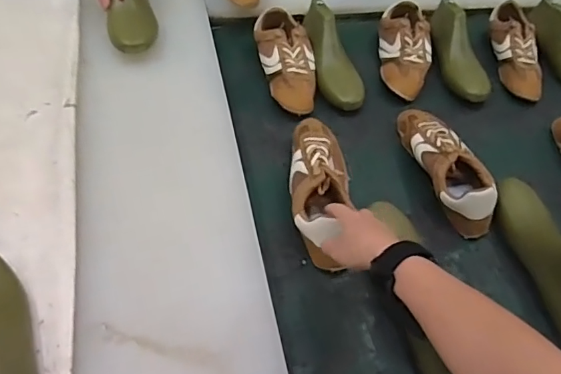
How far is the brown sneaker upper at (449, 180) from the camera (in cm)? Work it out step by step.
Edge pixels: (409, 108), (486, 233)
Actual size ≈ 23.8 cm
Size in pixels = √((486 - 409)² + (233 - 108)²) = 147 px
Focal length ≈ 500 px
Depth = focal length · actual size / size in pixels = 500 · 23.8 / 147 = 81.0 cm
